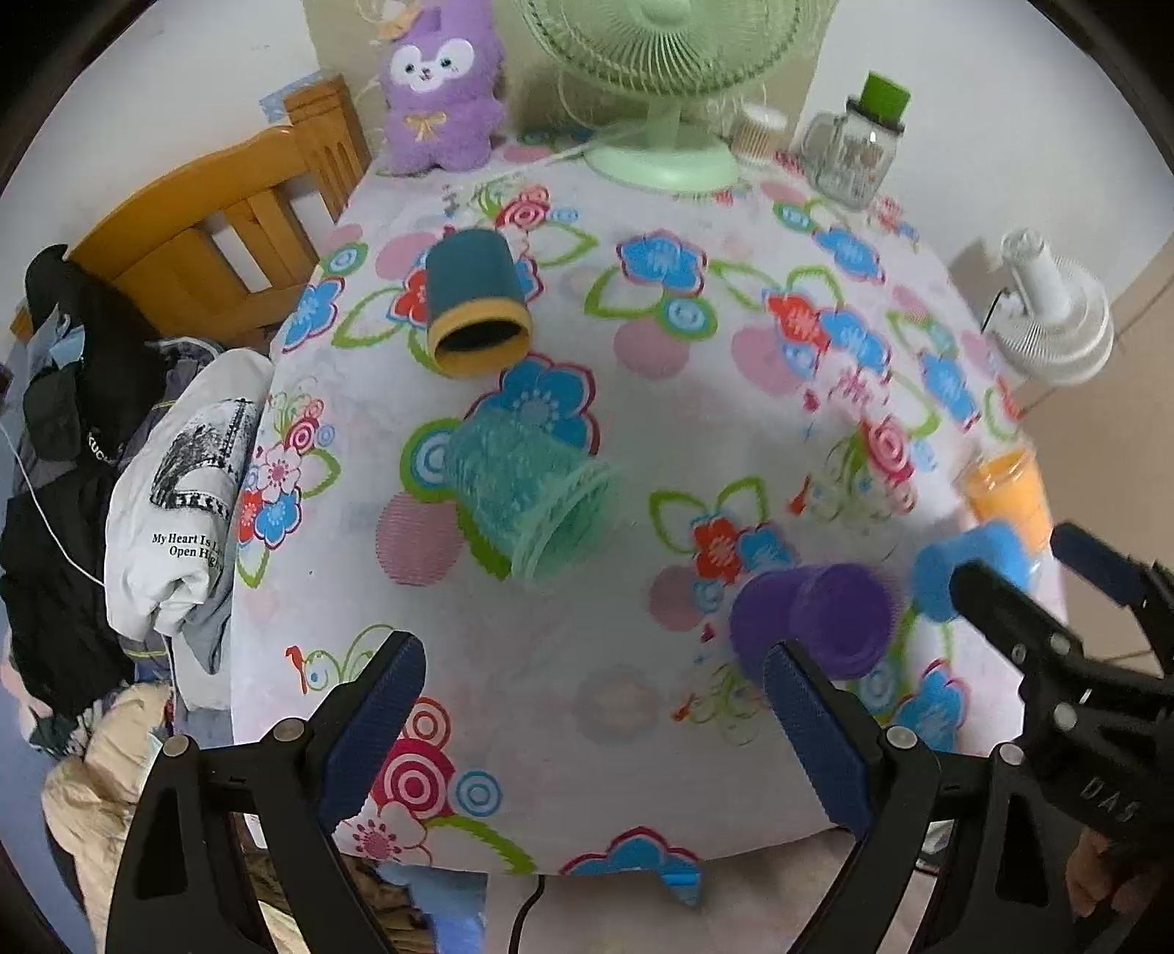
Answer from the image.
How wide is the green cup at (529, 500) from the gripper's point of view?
6.1 centimetres.
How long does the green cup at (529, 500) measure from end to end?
9.4 centimetres.
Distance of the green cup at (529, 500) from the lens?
19.5 centimetres.
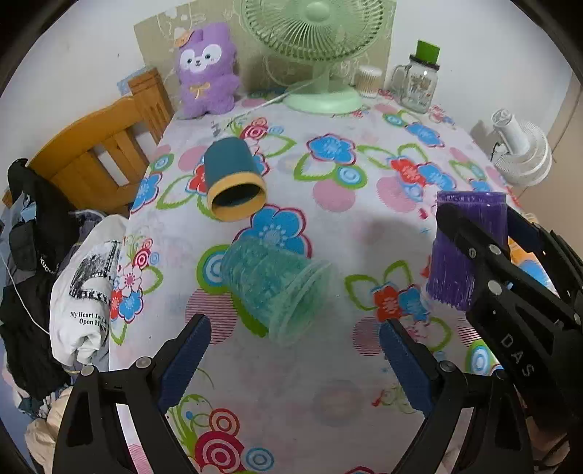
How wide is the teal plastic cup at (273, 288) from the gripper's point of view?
5.8 centimetres.
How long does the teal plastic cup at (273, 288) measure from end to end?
9.9 centimetres.
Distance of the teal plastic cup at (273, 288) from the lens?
15.1 centimetres.
